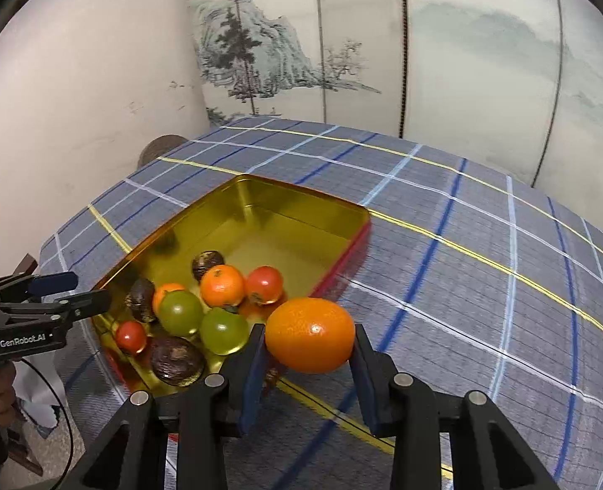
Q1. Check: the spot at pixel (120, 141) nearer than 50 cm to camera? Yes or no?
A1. no

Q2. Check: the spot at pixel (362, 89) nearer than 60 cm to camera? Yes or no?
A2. no

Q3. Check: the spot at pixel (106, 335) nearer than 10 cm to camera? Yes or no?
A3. no

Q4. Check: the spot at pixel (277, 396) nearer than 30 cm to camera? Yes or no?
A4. yes

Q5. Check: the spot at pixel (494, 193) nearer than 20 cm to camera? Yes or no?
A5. no

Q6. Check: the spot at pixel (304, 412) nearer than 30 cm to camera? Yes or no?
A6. yes

